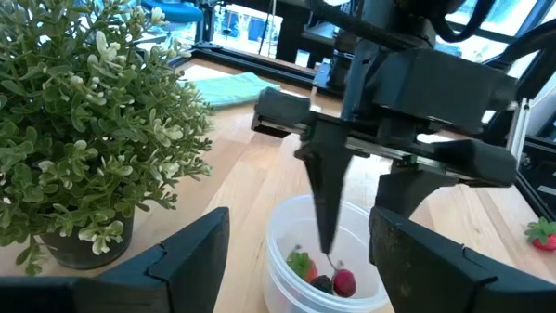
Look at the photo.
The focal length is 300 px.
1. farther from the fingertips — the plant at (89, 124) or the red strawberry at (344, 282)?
the red strawberry
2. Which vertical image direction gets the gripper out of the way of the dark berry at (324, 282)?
up
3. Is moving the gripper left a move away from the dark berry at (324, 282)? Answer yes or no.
yes
